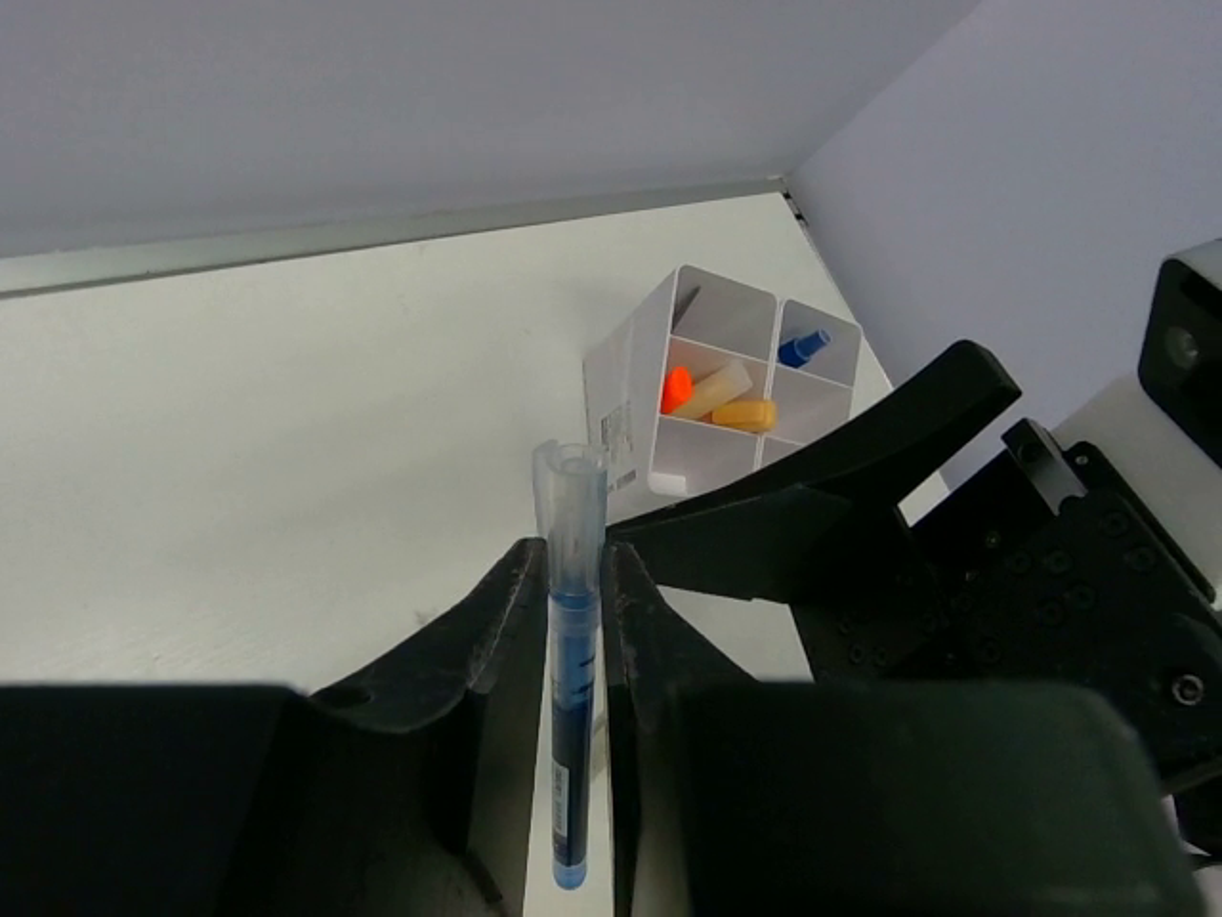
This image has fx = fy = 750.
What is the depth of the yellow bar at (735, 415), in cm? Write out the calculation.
Real size: about 4.9 cm
Edge pixels: (709, 415), (776, 415)
Size in pixels = 776 - 709 = 67 px
Depth = focal length * real size / size in pixels = 750 * 4.9 / 67 = 54.9 cm
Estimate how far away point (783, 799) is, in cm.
3.1
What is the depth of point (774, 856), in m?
0.03
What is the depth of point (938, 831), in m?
0.03
